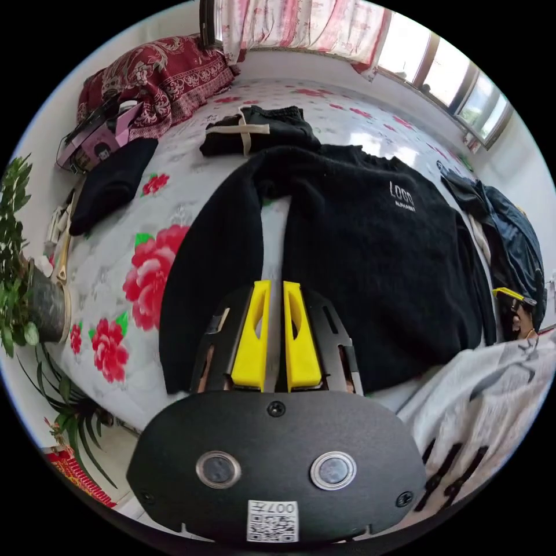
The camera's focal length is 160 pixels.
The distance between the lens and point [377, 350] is 190 millimeters.
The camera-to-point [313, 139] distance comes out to 258 millimeters.
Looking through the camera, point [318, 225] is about 232 millimeters away.
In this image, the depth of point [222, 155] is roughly 296 millimeters.
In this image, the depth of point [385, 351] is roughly 190 millimeters.
